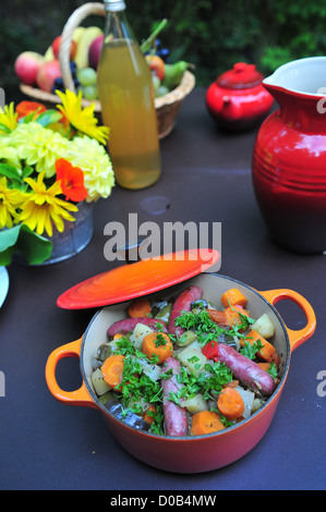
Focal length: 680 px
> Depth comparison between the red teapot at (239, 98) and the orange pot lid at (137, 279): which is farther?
the red teapot
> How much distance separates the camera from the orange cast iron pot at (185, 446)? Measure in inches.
about 29.1 inches
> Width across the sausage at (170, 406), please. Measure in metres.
about 0.024 metres
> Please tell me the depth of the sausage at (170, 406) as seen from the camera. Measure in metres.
about 0.771 metres
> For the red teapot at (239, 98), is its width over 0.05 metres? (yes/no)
yes
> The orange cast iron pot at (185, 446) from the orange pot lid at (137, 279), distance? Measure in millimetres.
about 237 millimetres
